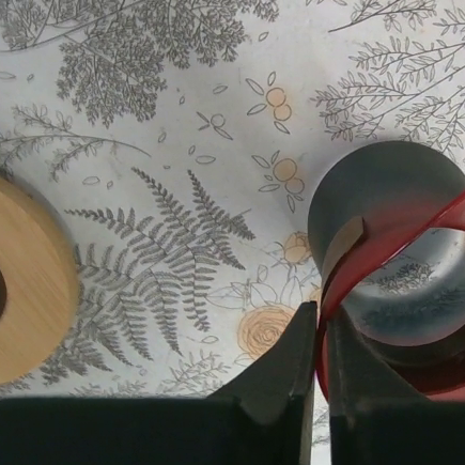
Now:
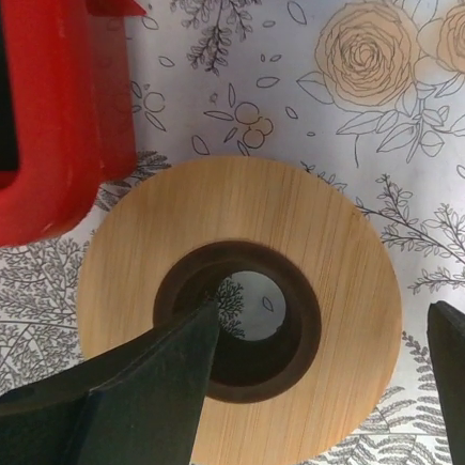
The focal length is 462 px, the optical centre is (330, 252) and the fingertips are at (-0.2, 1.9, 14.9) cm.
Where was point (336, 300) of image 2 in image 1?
out of view
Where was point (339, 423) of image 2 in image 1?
[56, 298]
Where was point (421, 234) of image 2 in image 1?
[21, 138]
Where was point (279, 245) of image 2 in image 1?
out of view
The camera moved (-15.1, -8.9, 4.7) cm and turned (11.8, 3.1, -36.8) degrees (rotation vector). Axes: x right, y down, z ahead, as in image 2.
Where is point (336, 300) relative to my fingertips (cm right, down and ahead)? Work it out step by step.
Match in image 1: out of view, so can't triangulate
Estimated depth ~ 16.4 cm
Right of the camera = (x - centre x) * depth / focal length = (336 - 330) * 16.4 / 462 = 0.2 cm
Down from the camera = (y - centre y) * depth / focal length = (300 - 252) * 16.4 / 462 = 1.7 cm
Offset = (right, down, depth) - fingertips = (0.2, 1.7, 16.4) - (-0.2, 1.9, 14.9) = (0.4, -0.2, 1.5) cm
Between the fingers? maybe
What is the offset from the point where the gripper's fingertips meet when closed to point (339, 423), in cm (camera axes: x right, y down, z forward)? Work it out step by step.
Match in image 1: (56, 298)
Lens distortion: small
Without the rotation = (56, 298) rotated by (-11.8, -3.1, 36.8) degrees = (20, 202)
Shift in x = 20 - 339 = -319 px
Pixels from centre = 20 - 330 = -310 px
Depth = (focal length * move right - pixels from centre * move ahead) / shift = (462 * (-15.1) - (-310) * 4.7) / (-319) = (-6976.2 - (-1457)) / (-319) = -5519.2 / (-319) = 17.3 cm
Right of the camera = (x - centre x) * depth / focal length = (339 - 330) * 17.3 / 462 = 0.3 cm
Down from the camera = (y - centre y) * depth / focal length = (423 - 252) * 17.3 / 462 = 6.4 cm
Offset = (right, down, depth) - fingertips = (0.3, 6.4, 17.3) - (-0.2, 1.9, 14.9) = (0.5, 4.5, 2.4) cm
Between the fingers? no
